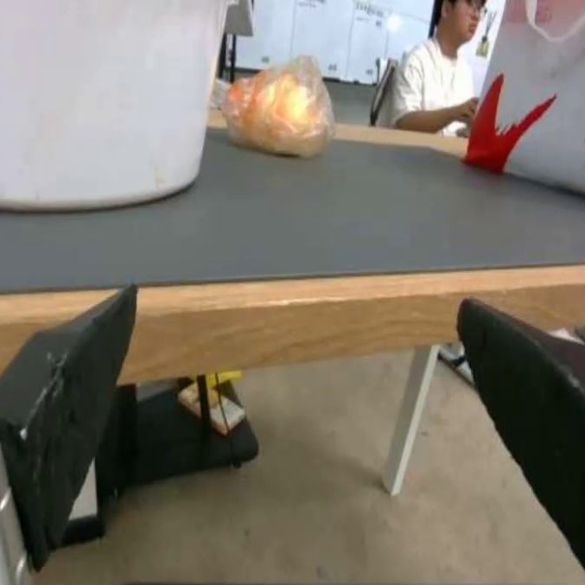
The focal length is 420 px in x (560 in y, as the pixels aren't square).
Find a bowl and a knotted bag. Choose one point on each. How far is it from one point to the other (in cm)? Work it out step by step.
Bowl: at (35, 96), depth: about 18.6 cm
Knotted bag: at (282, 107), depth: about 40.6 cm
Offset in the image plane: about 14.3 cm
Depth offset = 40.6 - 18.6 = 22.0 cm
Straight-line distance = sqrt(offset in the image plane^2 + depth offset^2) = sqrt(14.3^2 + 22.0^2) = 26.2 cm
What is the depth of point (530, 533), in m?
1.184
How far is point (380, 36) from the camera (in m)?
3.080
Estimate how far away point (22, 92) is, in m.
0.183
